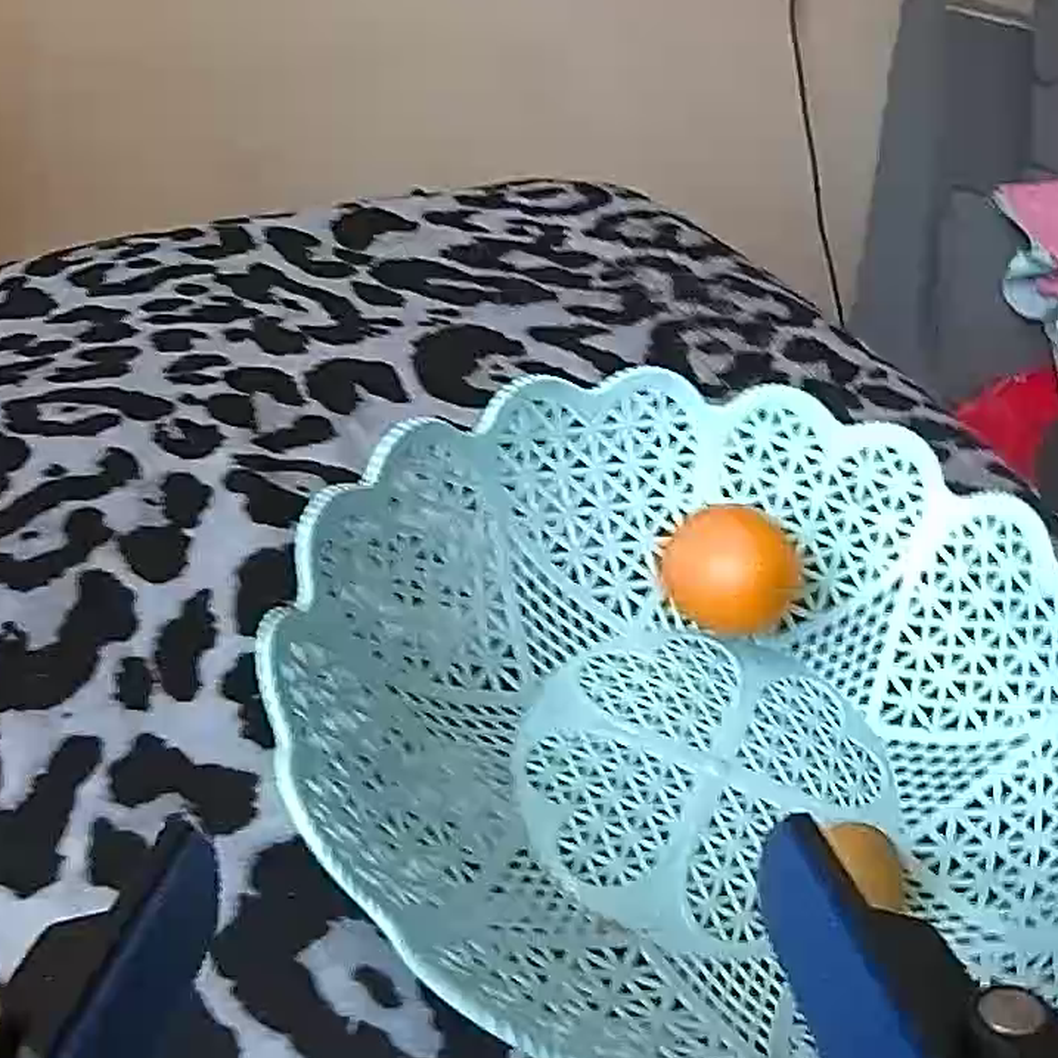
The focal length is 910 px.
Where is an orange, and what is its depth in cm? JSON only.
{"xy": [731, 567], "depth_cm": 24.1}
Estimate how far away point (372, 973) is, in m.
0.189
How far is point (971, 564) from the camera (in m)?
0.244
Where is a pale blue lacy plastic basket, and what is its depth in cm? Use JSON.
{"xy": [534, 773], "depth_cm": 22.9}
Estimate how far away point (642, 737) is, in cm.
23.5
